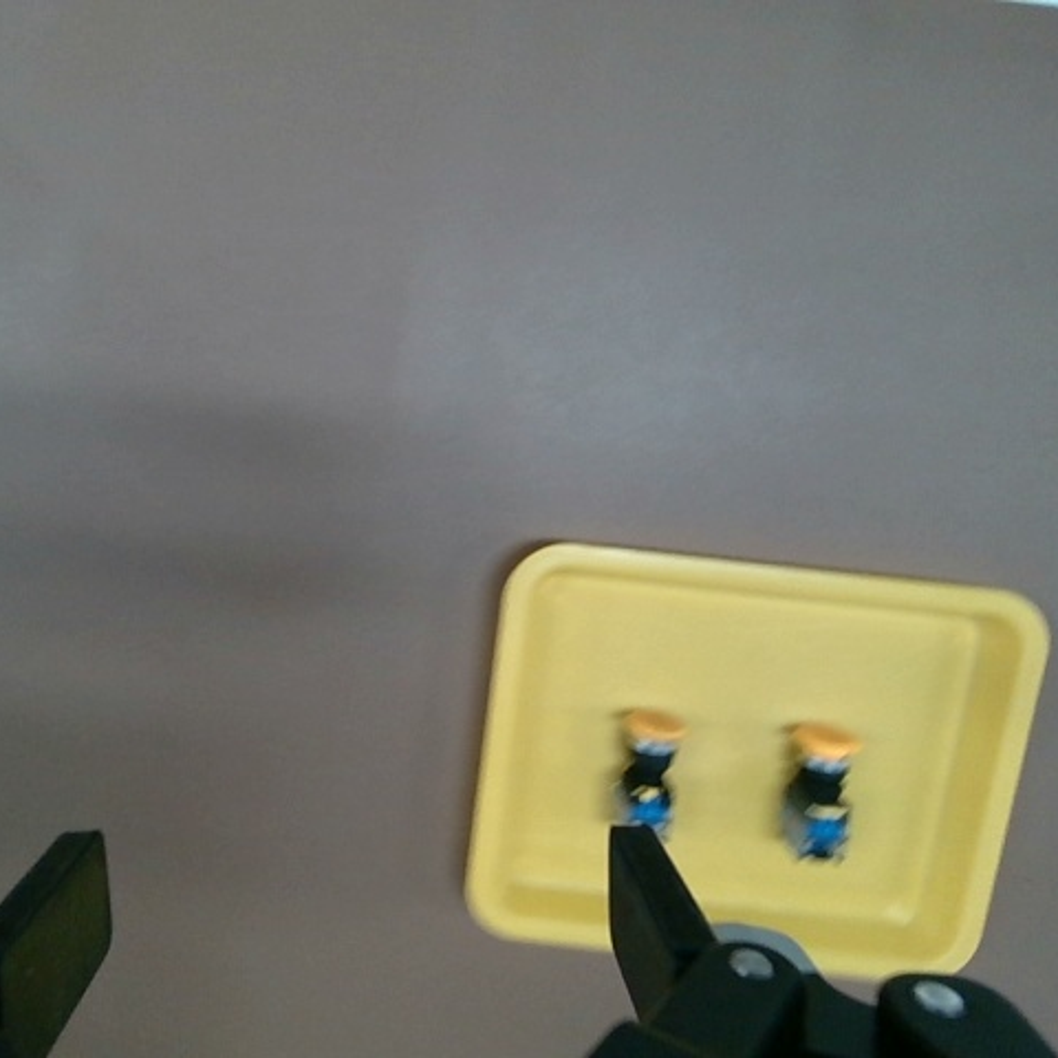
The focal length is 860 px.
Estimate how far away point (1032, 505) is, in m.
0.528
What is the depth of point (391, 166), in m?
0.509
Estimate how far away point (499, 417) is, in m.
0.531
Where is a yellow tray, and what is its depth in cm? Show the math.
Position in the image: (746, 649)
Edge pixels: (485, 734), (1013, 792)
Apparent size = sqrt((1013 - 485)^2 + (792 - 734)^2) = 531 px
True size: about 33.6 cm
Depth = focal length * true size / apparent size = 860 * 33.6 / 531 = 54.4 cm
